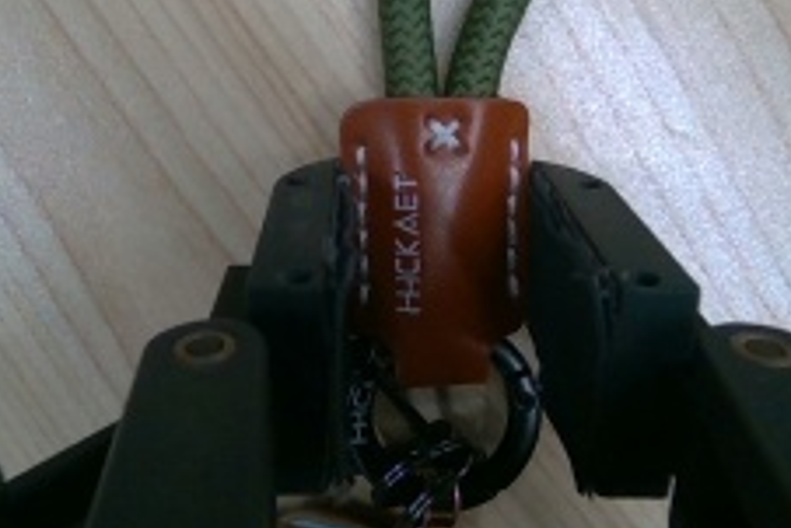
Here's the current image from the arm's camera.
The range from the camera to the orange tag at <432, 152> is 0.09 m.
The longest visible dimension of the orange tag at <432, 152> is 0.03 m.
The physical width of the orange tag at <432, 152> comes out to 0.02 m.
